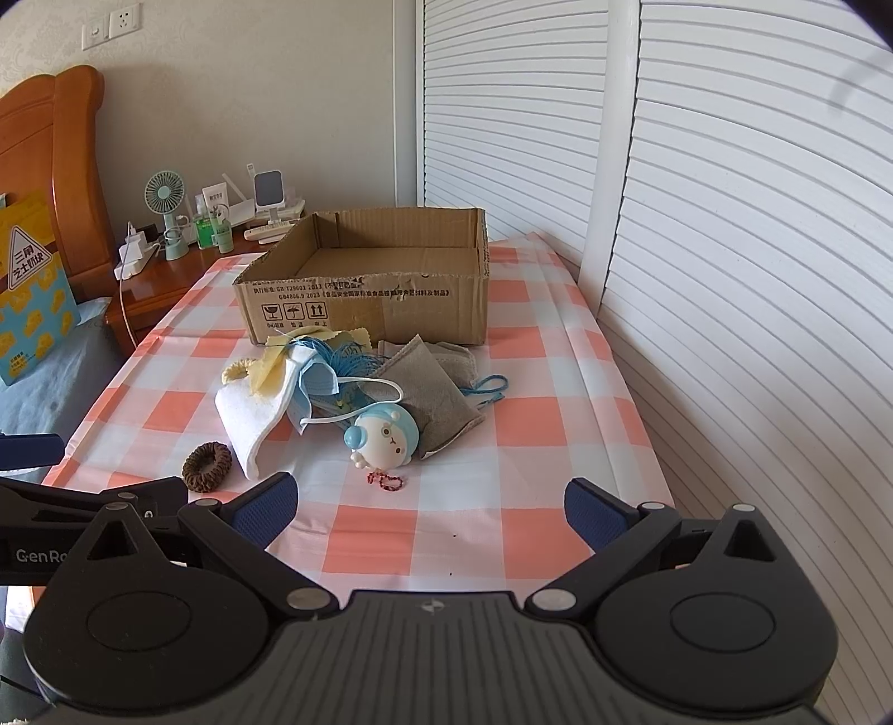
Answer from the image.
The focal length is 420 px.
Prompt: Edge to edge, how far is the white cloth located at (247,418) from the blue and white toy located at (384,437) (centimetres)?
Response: ~4.4 cm.

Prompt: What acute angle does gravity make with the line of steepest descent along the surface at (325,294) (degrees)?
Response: ~1 deg.

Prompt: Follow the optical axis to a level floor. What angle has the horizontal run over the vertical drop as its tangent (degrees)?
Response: ~52 deg.

